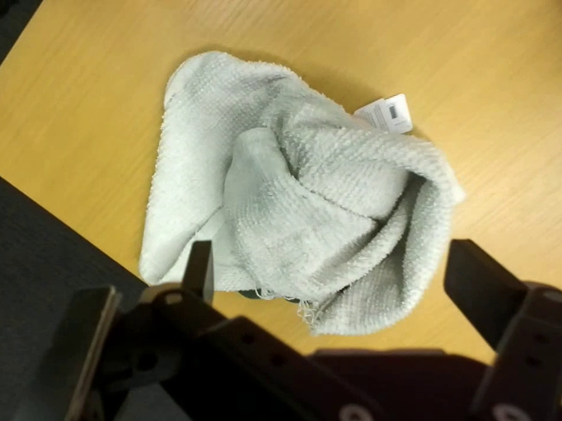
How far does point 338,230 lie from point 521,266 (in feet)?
0.723

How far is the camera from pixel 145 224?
0.384 m

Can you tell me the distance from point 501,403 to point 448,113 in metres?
0.333

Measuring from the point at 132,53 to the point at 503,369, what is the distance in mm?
346

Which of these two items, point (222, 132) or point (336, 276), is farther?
point (222, 132)

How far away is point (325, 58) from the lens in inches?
13.75

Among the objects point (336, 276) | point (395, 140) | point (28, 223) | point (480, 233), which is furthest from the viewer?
point (28, 223)

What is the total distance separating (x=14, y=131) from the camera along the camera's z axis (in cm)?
36.3

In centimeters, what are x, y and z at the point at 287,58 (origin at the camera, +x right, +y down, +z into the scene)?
(0.5, -12.3, 34.9)

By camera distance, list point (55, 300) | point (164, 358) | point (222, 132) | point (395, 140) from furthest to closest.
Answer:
1. point (55, 300)
2. point (222, 132)
3. point (395, 140)
4. point (164, 358)

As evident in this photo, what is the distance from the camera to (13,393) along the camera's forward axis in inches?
56.11

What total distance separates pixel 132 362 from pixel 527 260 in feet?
1.381

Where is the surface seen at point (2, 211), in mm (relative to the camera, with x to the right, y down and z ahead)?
(-788, 2, 1172)

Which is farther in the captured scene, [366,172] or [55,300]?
[55,300]

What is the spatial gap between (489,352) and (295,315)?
0.206 metres

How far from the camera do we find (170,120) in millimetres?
353

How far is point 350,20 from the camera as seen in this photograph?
34.0 cm

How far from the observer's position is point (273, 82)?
341 millimetres

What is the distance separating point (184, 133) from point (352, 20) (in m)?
0.161

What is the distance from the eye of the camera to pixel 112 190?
385mm

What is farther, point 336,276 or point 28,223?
point 28,223

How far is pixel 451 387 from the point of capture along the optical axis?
0.083 m

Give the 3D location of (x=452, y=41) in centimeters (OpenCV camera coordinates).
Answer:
(13.4, -13.4, 34.8)
